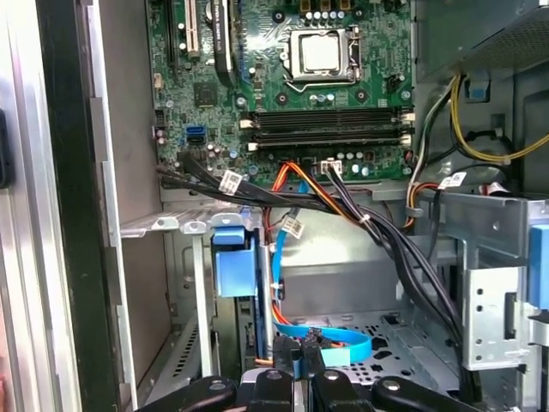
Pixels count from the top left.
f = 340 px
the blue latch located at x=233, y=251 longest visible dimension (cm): 4.0
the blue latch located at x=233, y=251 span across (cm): 2.3
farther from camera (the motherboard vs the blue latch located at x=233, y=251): motherboard
